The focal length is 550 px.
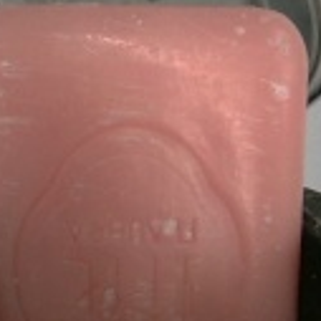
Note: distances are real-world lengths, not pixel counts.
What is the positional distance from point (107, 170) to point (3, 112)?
1.6 centimetres

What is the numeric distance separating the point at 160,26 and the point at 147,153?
1.8 centimetres

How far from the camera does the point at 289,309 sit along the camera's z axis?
8.4 cm

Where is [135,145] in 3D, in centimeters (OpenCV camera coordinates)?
(-0.4, -0.2, 7.5)

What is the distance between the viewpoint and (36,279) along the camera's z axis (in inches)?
2.92

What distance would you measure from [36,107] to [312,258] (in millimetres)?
46

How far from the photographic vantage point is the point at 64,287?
2.93 inches

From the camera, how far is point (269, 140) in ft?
0.262

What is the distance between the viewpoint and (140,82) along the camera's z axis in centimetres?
7.6

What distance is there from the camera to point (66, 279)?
0.075 metres

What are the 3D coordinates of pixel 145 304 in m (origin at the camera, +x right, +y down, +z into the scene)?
(-0.002, 0.020, 0.076)

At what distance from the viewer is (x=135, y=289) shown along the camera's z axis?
0.076m

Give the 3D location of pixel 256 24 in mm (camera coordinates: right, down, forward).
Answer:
(13, -19, 81)

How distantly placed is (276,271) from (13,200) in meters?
0.039

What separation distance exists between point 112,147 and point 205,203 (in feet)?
0.049

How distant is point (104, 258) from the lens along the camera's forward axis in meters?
0.075

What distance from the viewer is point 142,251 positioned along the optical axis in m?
0.076
